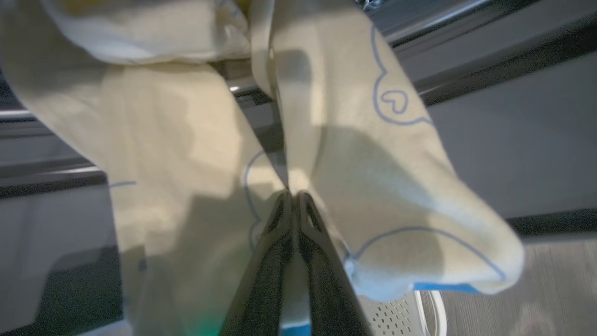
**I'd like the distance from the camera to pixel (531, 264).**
Approx. 44.9 cm

